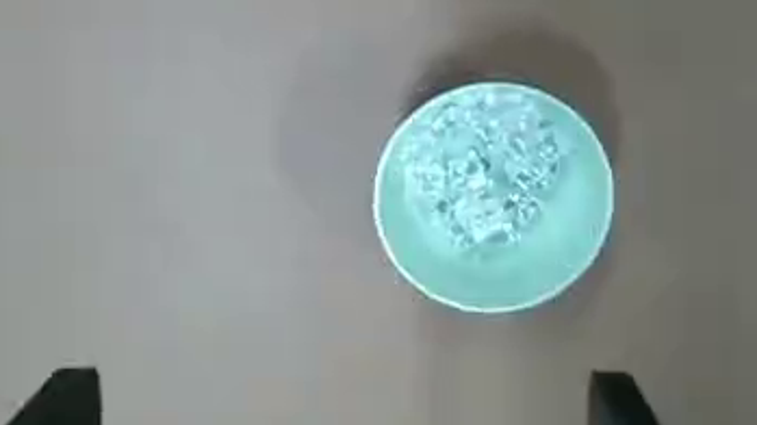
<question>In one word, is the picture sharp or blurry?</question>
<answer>Blurry</answer>
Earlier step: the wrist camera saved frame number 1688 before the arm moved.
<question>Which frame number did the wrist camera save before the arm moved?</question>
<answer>Frame 1688</answer>
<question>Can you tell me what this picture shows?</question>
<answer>A round, pale turquoise bowl holding a pile of clear, glittery pieces sits on a plain greyish surface, with two dark gripper tips at the bottom edge.</answer>
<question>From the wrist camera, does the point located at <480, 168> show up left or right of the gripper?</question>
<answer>Right</answer>
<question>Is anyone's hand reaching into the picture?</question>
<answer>No, none is visible.</answer>
